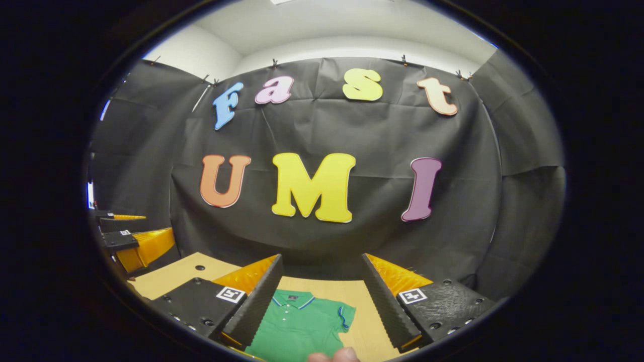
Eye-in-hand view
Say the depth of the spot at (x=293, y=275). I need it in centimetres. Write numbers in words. sixty-eight centimetres
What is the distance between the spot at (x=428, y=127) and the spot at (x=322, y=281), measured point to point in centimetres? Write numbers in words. ninety-seven centimetres
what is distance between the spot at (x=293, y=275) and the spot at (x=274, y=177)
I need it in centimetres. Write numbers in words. fifty-five centimetres
